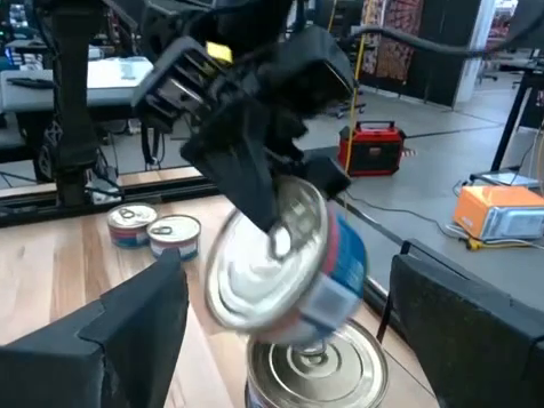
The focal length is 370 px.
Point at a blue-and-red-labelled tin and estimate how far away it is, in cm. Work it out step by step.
Location: (285, 274)
Endpoints: (223, 326), (344, 219)
Apparent span = √((344 − 223)² + (326 − 219)²) = 162 px
Actual span ≈ 8.2 cm
Depth = focal length × actual span / apparent span = 370 × 8.2 / 162 = 18.7 cm
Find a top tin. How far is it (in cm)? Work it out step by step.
Location: (262, 266)
Endpoints: (224, 327), (310, 184)
Apparent span = √((310 − 224)² + (327 − 184)²) = 167 px
Actual span ≈ 8.6 cm
Depth = focal length × actual span / apparent span = 370 × 8.6 / 167 = 19.1 cm
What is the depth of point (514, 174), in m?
2.84
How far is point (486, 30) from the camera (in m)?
4.93
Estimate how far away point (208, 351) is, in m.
0.43
